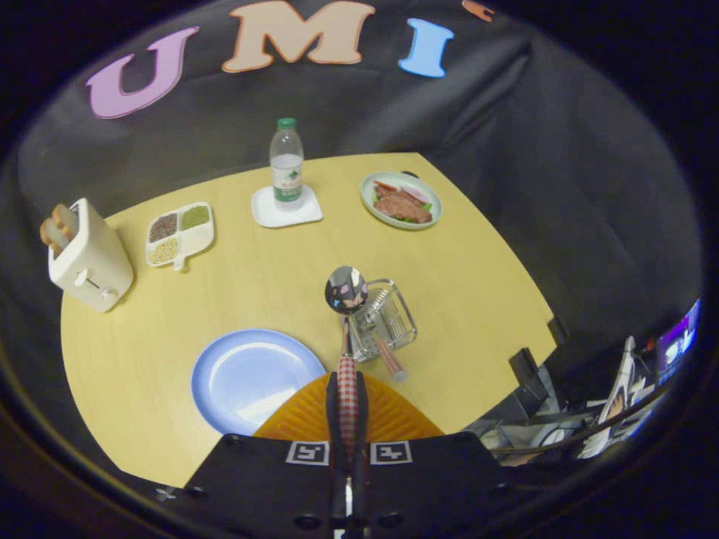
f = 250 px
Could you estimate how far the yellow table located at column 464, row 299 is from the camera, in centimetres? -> The range from the camera to the yellow table located at column 464, row 299 is 45 cm.
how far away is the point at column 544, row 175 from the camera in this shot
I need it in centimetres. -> The depth of the point at column 544, row 175 is 60 cm.
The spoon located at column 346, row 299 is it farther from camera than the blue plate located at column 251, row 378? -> no
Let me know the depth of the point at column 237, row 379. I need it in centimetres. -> Seen from the camera, the point at column 237, row 379 lies at a depth of 29 cm.
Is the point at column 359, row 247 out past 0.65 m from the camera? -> no
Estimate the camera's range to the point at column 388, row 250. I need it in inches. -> From where the picture was taken, the point at column 388, row 250 is about 19 in away.
